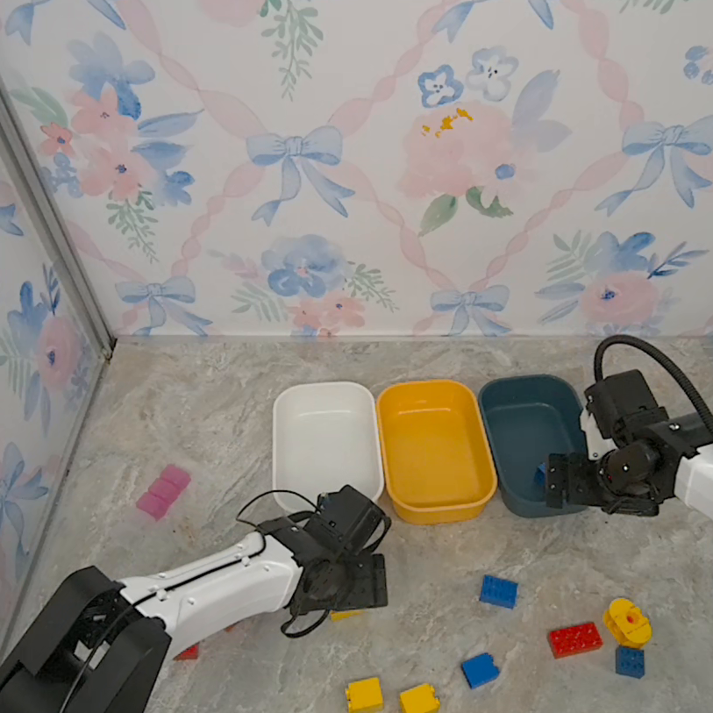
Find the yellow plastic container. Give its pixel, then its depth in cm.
(440, 470), 103.8 cm
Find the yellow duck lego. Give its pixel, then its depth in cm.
(623, 619), 87.2 cm
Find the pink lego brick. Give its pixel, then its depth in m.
(173, 481), 1.021 m
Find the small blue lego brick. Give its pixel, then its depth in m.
(631, 661), 0.846 m
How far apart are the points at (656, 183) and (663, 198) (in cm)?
3.0
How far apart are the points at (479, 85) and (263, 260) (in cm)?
44.8
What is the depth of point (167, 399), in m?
1.15
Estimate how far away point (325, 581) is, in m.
0.66
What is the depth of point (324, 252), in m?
1.12
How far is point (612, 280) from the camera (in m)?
1.17
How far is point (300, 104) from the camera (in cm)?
92.9
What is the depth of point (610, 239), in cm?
110.6
